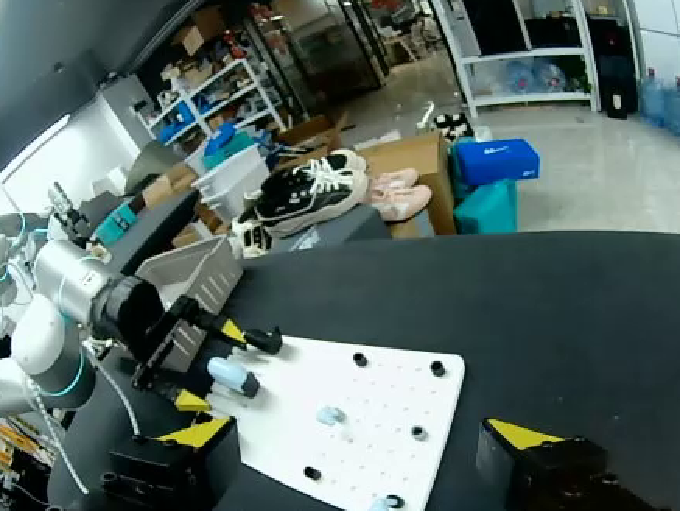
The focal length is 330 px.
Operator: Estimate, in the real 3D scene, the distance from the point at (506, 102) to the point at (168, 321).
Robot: ~305.9 cm
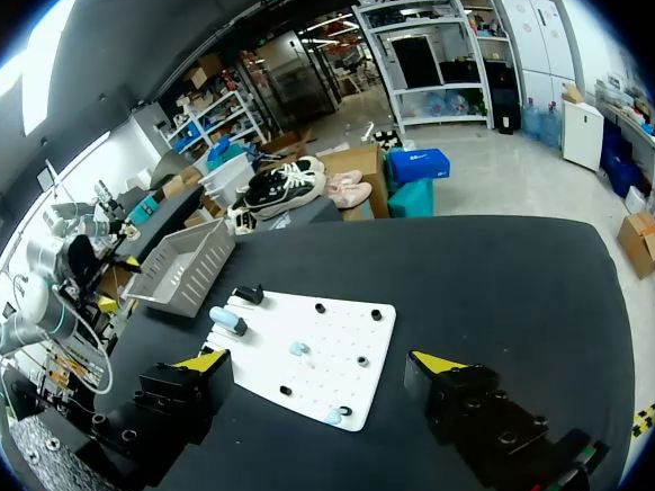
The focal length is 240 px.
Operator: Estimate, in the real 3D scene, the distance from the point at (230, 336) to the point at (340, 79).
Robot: ~597.6 cm
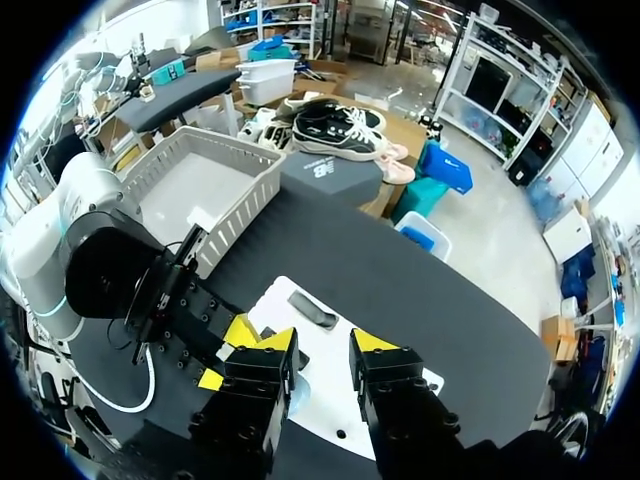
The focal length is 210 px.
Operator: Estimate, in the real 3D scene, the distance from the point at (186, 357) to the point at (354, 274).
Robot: ~25.2 cm
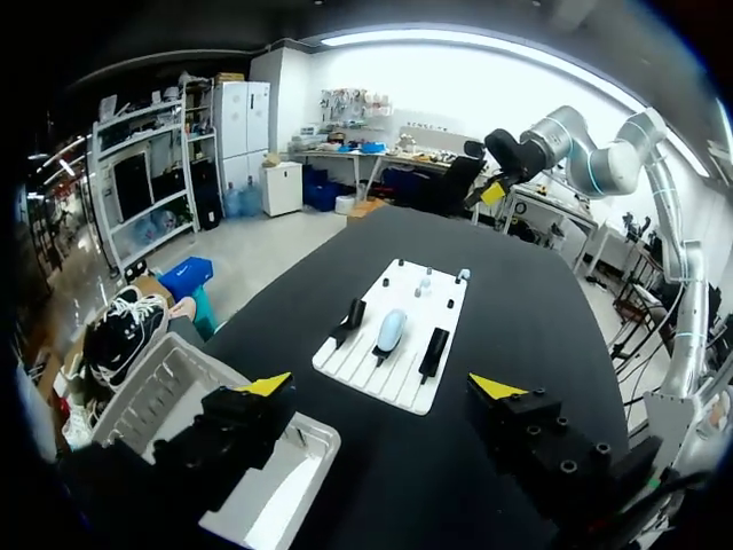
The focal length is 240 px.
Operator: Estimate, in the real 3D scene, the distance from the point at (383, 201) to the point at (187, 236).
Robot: ~251.1 cm
